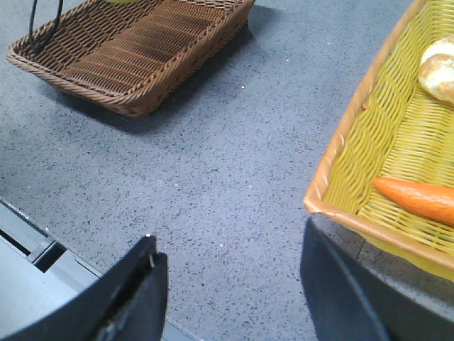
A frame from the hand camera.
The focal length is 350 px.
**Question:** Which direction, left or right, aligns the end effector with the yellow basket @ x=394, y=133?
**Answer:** right

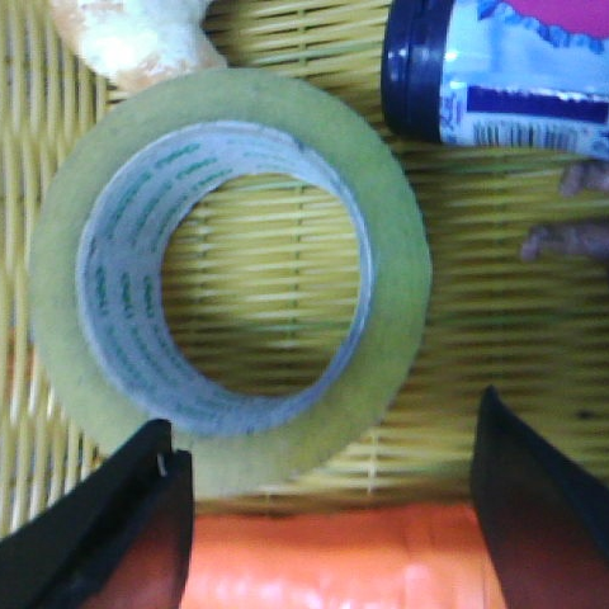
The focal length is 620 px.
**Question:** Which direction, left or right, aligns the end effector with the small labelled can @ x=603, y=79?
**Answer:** right

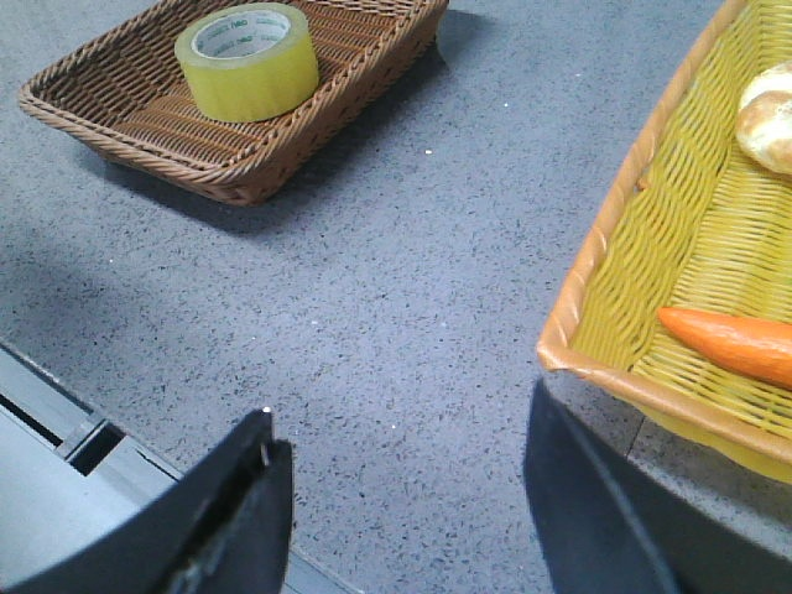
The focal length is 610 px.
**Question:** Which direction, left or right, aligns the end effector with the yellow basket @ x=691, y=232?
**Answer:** right

